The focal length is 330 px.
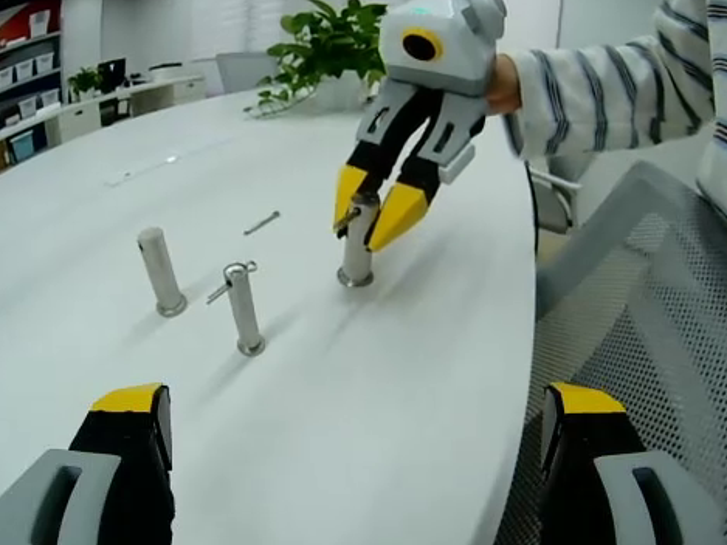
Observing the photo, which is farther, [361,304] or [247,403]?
[361,304]

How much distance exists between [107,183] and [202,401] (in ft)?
1.455

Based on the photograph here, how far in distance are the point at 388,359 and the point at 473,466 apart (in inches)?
3.53

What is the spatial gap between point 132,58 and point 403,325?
601.9cm

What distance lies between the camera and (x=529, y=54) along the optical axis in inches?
8.05

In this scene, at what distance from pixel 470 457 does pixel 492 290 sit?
159 millimetres

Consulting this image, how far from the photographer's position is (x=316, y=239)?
31.8cm

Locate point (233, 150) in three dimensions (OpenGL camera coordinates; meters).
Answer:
(-0.232, 0.215, -0.524)

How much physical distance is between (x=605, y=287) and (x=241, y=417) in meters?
0.306

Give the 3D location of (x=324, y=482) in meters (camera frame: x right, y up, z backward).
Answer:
(-0.018, -0.107, -0.141)

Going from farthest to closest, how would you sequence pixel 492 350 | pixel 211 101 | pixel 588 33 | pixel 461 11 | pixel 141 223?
pixel 588 33 → pixel 211 101 → pixel 141 223 → pixel 492 350 → pixel 461 11

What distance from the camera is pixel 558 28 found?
1509 mm

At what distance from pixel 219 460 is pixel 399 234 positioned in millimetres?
172

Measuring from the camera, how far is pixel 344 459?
0.503 feet

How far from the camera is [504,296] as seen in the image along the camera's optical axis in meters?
0.271

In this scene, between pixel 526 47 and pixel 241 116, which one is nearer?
pixel 241 116

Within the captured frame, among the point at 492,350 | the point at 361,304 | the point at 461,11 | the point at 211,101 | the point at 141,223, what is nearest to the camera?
the point at 461,11

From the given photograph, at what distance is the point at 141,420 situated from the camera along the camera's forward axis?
72 mm

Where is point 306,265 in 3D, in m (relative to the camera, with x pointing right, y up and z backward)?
(-0.050, 0.006, -0.283)

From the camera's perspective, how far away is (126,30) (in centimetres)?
314.3

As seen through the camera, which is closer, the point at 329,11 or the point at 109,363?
the point at 109,363

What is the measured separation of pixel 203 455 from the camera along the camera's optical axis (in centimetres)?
14.0

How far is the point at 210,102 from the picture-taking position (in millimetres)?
992
